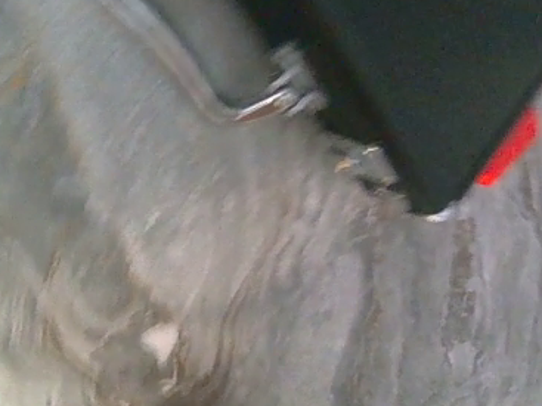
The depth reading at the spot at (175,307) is 28.8 cm.
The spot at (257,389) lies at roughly 33.8 cm from the camera.
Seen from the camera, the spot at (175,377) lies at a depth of 30.0 cm.
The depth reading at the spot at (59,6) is 22.2 cm.
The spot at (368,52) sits 22.6 cm from the camera.
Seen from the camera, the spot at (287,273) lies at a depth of 32.5 cm.
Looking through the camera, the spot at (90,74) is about 23.4 cm away.
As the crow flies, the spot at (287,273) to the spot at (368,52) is 14.3 cm.
